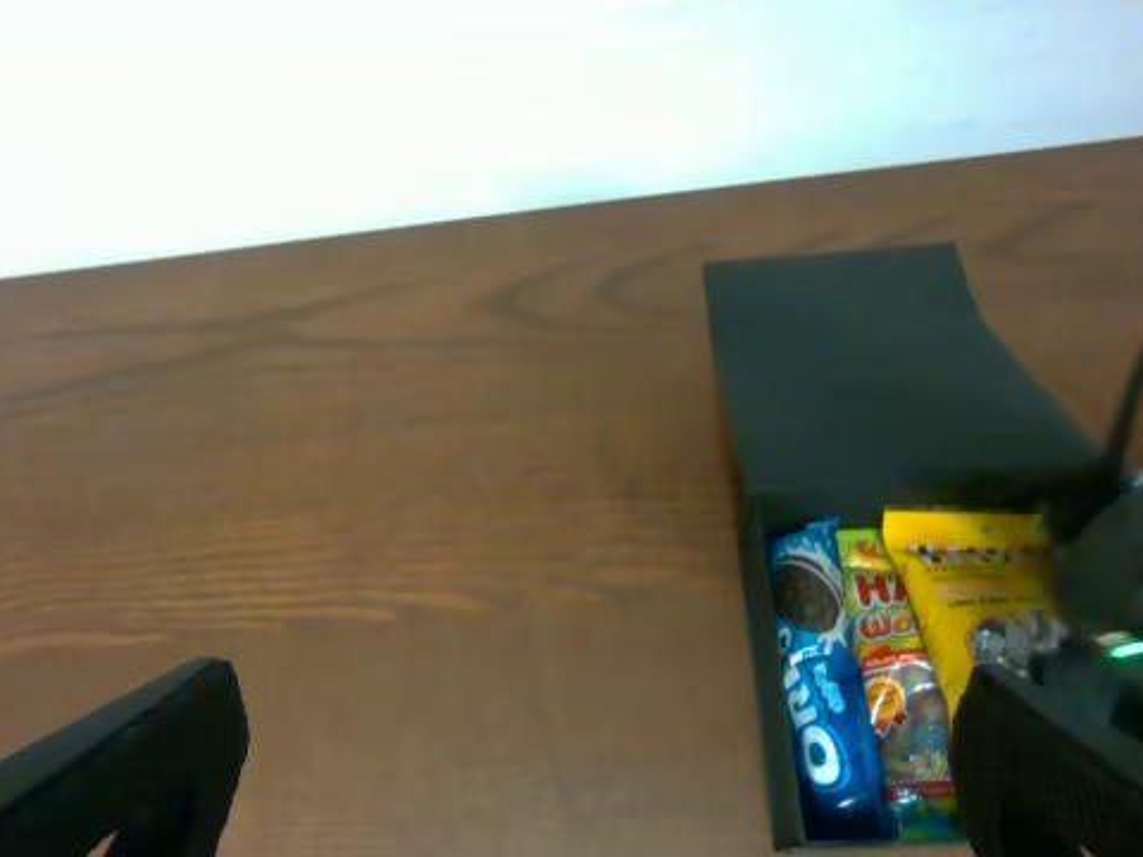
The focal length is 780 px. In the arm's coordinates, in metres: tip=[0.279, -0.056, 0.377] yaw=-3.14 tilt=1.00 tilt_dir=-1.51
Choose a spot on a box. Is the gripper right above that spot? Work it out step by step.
Box: pixel (889, 408)
Going straight down, the gripper lands at: (646, 847)
Error right in the image ≈ 0.161 m
Error up in the image ≈ 0.246 m
Image right, in the arm's axes = (cos(yaw), sin(yaw)) = (cos(-3.14), sin(-3.14)) = (-1.000, -0.002)
Image up, in the arm's axes = (-sin(yaw), cos(yaw)) = (0.002, -1.000)
Move = error right × image right + error up × image up = 0.161 × (-1.000, -0.002) + 0.246 × (0.002, -1.000) = (-0.161, -0.246) m
New position = tip + move = (0.279, -0.056) + (-0.161, -0.246) = (0.118, -0.302) m
Length of the move = √((-0.161)² + (-0.246)²) = 0.294 m
Lined up (within 0.02 m)? 0.294 ≥ 0.02, so no
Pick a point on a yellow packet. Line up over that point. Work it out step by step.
Yellow packet: pixel (970, 555)
Going straight down, the gripper lands at: (646, 847)
Error right in the image ≈ 0.191 m
Error up in the image ≈ 0.148 m
Image right, in the arm's axes = (cos(yaw), sin(yaw)) = (cos(-3.14), sin(-3.14)) = (-1.000, -0.002)
Image up, in the arm's axes = (-sin(yaw), cos(yaw)) = (0.002, -1.000)
Move = error right × image right + error up × image up = 0.191 × (-1.000, -0.002) + 0.148 × (0.002, -1.000) = (-0.191, -0.148) m
New position = tip + move = (0.279, -0.056) + (-0.191, -0.148) = (0.088, -0.204) m
Length of the move = √((-0.191)² + (-0.148)²) = 0.242 m
Already lined up (within 0.02 m)? 0.242 ≥ 0.02, so no
